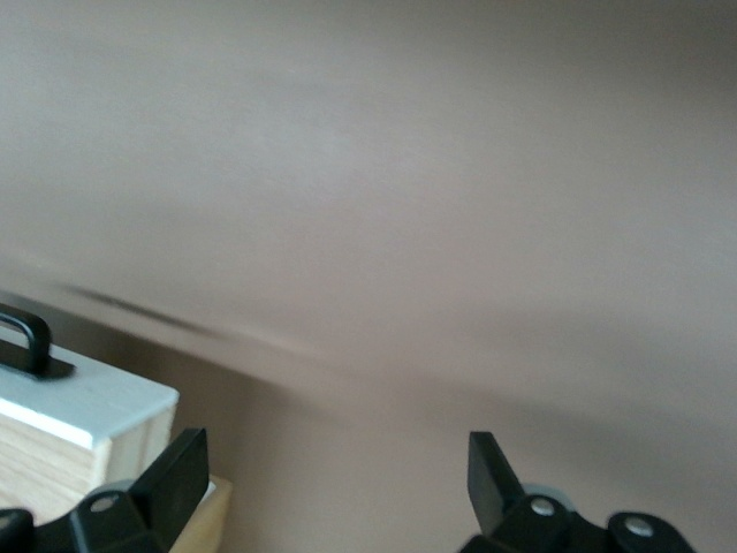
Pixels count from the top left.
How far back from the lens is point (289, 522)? about 44.0 centimetres
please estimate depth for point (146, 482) about 11.6 centimetres
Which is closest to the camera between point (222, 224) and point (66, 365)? point (66, 365)
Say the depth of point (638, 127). about 33.7 centimetres
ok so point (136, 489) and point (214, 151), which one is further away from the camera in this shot point (214, 151)
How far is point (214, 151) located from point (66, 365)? about 21.7 centimetres
